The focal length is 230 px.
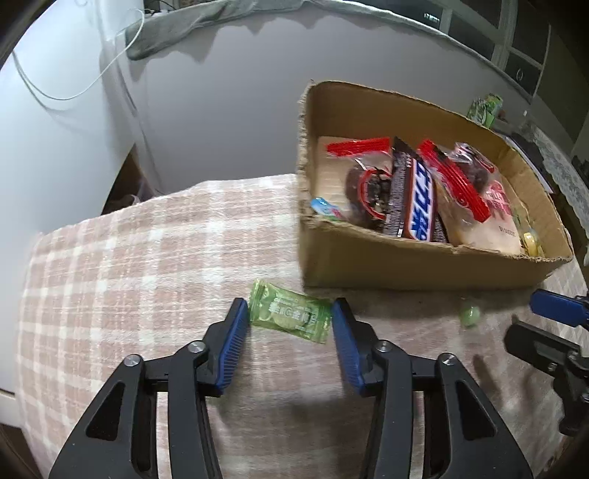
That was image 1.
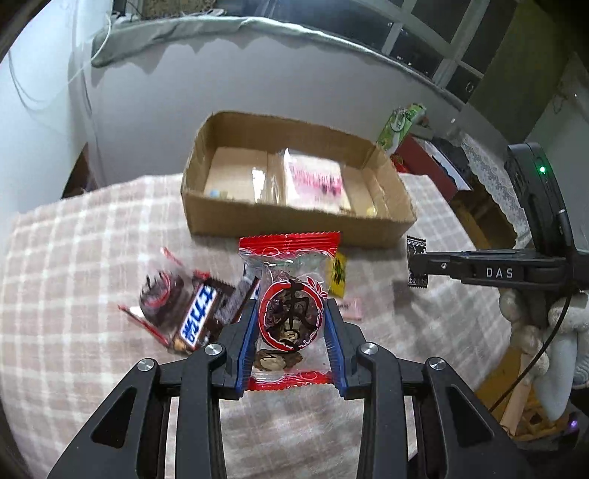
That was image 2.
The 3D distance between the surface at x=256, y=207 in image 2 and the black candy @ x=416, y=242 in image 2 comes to 159 mm.
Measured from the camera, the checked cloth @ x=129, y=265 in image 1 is 134 mm away.
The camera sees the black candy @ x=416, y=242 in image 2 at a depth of 209 mm.
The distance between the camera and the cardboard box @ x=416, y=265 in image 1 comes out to 88 mm.
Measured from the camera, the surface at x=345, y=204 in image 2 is 257 mm away.
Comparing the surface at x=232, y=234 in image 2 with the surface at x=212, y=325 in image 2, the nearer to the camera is the surface at x=212, y=325 in image 2.
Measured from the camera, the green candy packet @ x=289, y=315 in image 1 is 123 mm away.
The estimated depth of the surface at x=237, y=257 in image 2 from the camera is 227 mm.
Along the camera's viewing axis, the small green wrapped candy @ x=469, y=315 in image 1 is 117 mm out.
